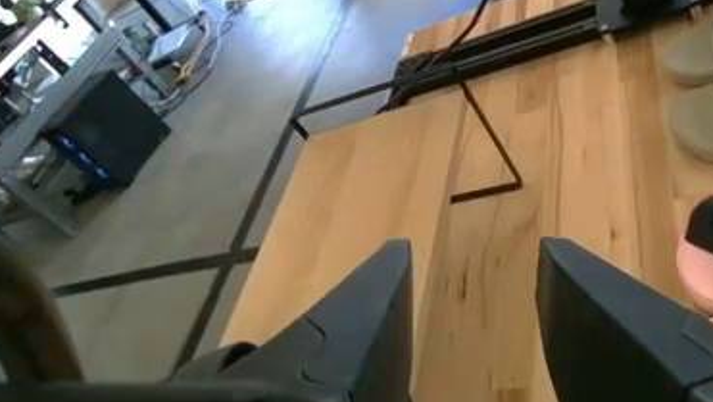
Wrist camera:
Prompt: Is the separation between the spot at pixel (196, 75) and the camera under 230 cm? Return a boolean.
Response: False

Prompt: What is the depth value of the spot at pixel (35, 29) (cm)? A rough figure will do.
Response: 347 cm.

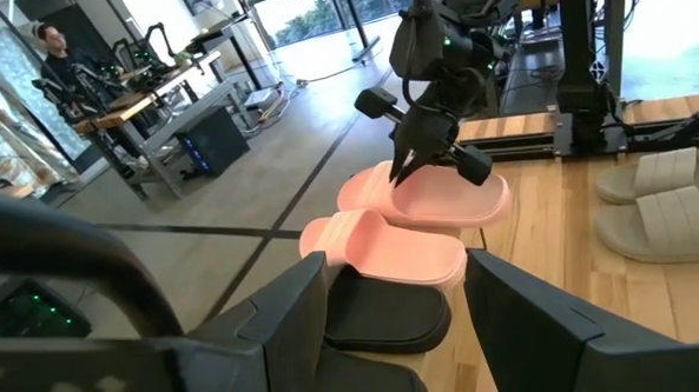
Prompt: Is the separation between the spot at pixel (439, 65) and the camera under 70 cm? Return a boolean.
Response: True

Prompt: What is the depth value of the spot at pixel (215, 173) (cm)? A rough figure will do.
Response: 350 cm.

